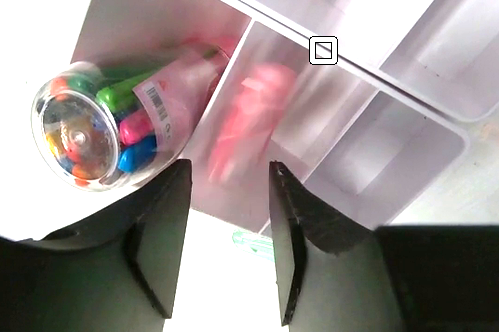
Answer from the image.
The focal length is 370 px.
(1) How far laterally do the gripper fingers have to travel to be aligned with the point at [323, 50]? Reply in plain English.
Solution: Looks like 1.4 inches right.
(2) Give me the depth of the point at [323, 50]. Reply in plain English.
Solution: About 5.2 inches.
